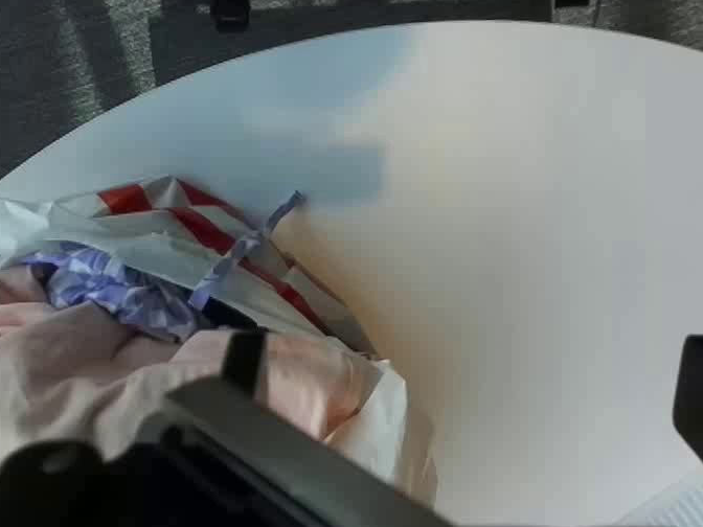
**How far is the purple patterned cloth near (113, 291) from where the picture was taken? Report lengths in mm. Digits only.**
383

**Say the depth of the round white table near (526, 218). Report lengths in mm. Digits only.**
478

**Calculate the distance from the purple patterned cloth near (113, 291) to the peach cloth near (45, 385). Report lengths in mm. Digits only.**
59

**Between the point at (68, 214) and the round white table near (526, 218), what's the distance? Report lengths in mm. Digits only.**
269

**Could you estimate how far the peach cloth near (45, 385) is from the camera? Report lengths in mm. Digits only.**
345

